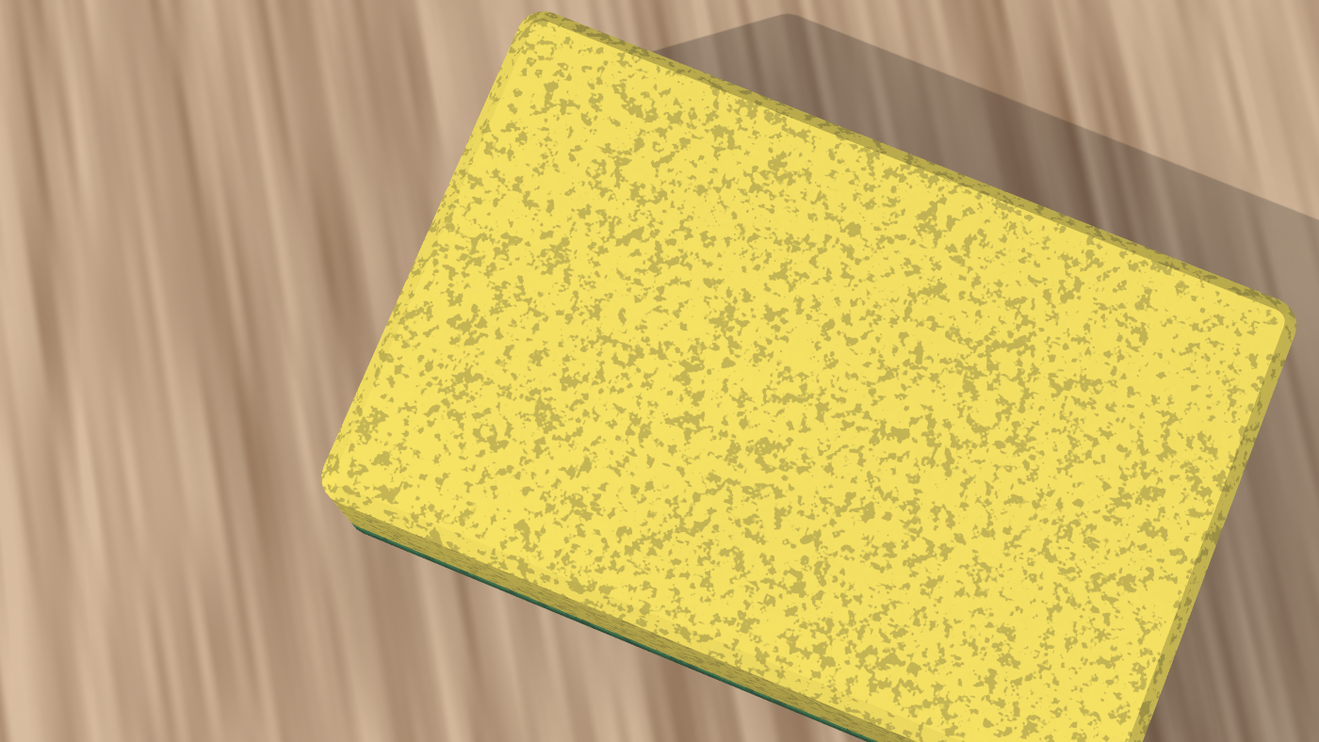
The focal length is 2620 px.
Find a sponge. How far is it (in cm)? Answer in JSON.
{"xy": [806, 407], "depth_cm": 33.8}
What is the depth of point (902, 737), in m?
0.34
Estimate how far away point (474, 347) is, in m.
0.34
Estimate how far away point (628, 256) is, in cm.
34.2
